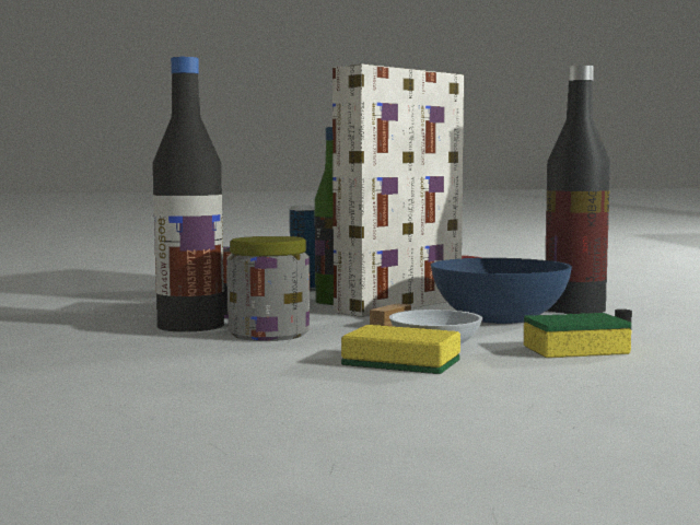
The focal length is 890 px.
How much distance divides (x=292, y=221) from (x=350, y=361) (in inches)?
19.70

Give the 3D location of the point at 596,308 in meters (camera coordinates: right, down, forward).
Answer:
(0.302, 0.057, 1.086)

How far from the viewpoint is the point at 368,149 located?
105.1cm

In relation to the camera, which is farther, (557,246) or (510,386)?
(557,246)

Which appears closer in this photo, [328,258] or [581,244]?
[581,244]

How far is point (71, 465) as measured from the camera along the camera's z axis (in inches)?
21.66

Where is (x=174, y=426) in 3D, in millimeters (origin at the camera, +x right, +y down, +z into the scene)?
(-125, 116, 631)

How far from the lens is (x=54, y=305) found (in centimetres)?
116.3

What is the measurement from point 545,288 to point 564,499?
514 mm

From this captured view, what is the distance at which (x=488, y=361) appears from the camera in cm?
83.0

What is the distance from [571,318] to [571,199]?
240 millimetres

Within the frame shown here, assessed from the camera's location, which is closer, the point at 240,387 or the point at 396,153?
the point at 240,387

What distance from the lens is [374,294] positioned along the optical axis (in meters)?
1.079

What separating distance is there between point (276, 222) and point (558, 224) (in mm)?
1717

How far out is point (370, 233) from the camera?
1065mm

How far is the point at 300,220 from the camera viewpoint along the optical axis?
1.271m

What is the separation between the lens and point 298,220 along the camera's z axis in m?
1.273

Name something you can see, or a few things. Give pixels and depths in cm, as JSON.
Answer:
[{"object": "jar", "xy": [268, 288], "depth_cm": 91.4}, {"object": "sponge", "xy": [400, 349], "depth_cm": 79.1}, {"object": "bottle", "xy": [579, 201], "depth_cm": 106.7}, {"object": "bowl", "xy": [501, 289], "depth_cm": 97.6}]
